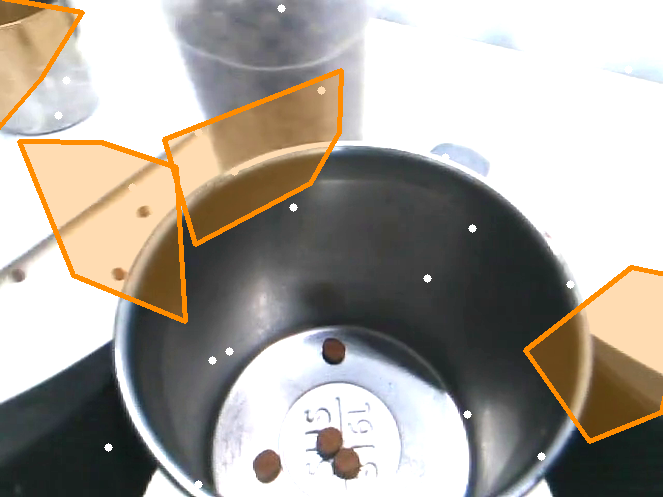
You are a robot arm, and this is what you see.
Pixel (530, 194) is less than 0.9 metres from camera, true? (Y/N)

Y

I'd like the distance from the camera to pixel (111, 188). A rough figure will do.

0.34 metres

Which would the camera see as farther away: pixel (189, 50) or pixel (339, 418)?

Pixel (189, 50)

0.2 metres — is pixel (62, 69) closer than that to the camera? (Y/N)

N

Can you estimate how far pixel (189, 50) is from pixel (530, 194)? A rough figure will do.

0.26 metres

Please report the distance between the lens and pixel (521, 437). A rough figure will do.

0.09 metres

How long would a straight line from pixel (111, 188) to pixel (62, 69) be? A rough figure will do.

0.10 metres

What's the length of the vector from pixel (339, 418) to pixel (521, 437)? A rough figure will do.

0.04 metres

